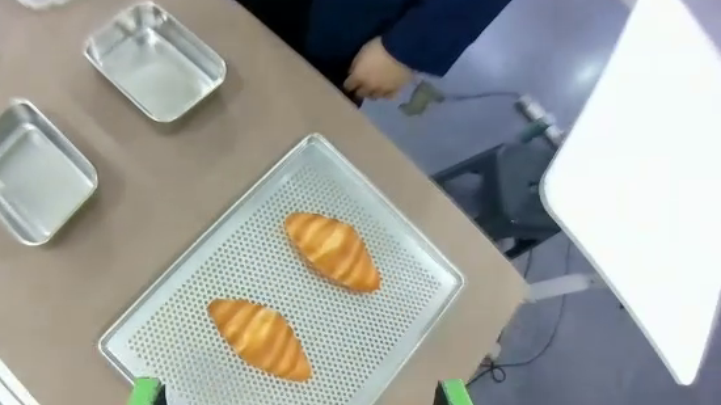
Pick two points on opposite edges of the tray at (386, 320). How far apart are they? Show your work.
Physical size ≈ 31.0 cm
Edges: (203, 236), (373, 403)
Size in pixels = sqrt((373 - 203)^2 + (403 - 236)^2) = 238 px
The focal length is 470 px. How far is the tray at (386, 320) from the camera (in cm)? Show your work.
Depth = focal length * physical size / size in pixels = 470 * 31.0 / 238 = 61.2 cm
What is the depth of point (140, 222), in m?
0.583
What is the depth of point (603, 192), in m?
0.764
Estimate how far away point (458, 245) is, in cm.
67.2
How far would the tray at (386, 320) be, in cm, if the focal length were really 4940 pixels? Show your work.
Depth = focal length * physical size / size in pixels = 4940 * 31.0 / 238 = 643.4 cm
